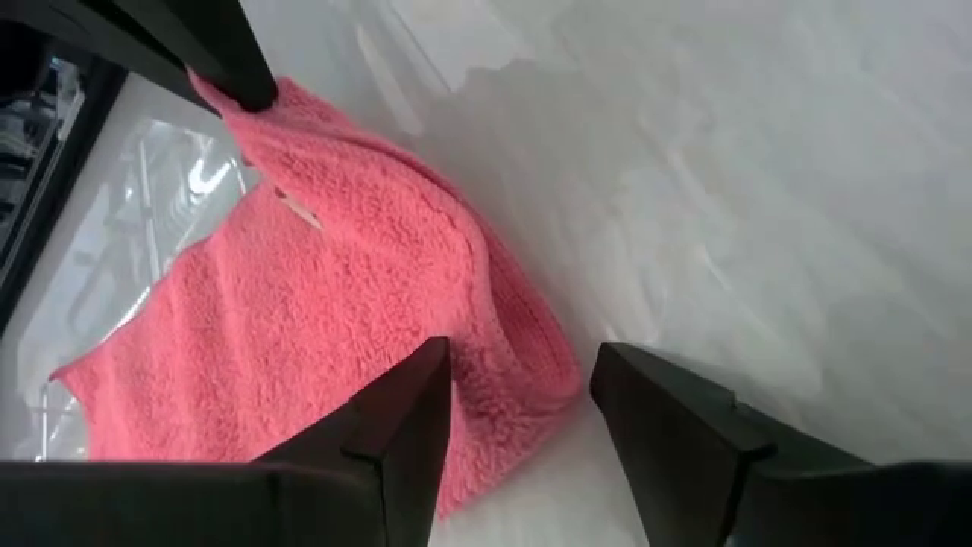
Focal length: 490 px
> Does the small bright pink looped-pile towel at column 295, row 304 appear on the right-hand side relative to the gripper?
no
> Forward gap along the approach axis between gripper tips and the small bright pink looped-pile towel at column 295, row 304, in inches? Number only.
1.7
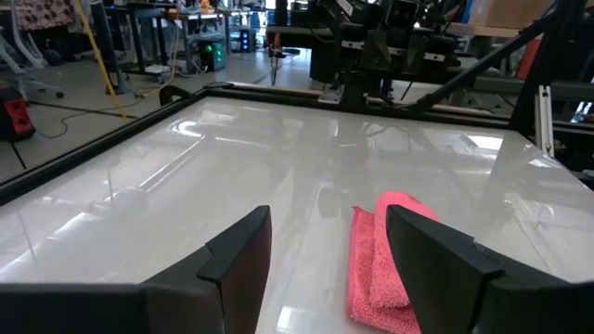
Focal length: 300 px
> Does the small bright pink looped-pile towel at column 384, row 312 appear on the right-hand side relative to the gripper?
yes
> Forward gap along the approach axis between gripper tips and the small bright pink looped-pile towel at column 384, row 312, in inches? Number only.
3.4
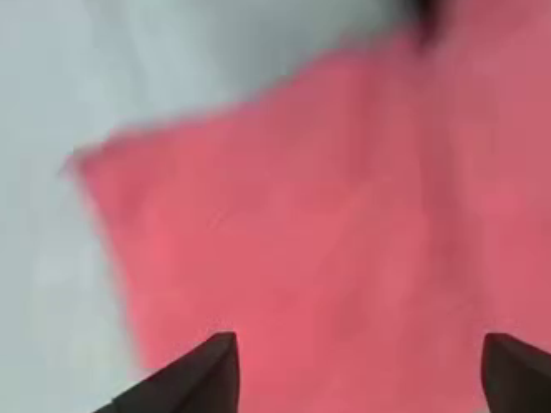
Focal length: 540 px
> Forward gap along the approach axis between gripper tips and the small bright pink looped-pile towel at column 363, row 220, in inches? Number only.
3.6
